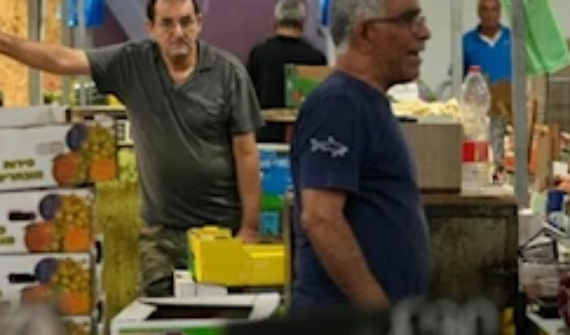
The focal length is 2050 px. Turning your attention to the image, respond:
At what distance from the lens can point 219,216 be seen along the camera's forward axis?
825 centimetres

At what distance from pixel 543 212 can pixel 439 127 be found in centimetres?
221

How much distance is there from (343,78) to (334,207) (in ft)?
1.24

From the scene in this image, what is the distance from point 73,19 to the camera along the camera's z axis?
14.5 m

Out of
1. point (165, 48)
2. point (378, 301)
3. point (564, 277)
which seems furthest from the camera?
point (165, 48)

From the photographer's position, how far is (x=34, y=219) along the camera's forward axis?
6944 millimetres

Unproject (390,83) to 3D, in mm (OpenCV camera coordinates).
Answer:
(296, -237, 5792)

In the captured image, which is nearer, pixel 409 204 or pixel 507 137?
pixel 409 204

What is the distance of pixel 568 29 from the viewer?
24936 mm

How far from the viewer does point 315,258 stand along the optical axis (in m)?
5.75

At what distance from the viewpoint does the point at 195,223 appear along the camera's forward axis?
325 inches

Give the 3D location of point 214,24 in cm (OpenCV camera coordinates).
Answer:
(-60, -123, 1761)

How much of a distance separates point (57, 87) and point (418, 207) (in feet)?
43.9

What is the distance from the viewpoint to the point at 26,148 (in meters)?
6.95

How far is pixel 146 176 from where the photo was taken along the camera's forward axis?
830 centimetres

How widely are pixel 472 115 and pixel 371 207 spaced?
16.8 feet

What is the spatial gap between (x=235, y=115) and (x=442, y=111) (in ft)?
9.46

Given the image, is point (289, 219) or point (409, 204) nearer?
point (409, 204)

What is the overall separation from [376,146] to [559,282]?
168 cm

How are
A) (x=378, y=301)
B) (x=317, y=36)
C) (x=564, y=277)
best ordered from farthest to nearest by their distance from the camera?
1. (x=317, y=36)
2. (x=564, y=277)
3. (x=378, y=301)

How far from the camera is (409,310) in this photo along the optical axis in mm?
2906

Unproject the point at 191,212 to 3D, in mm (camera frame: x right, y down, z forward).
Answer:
(-376, 179, 8218)
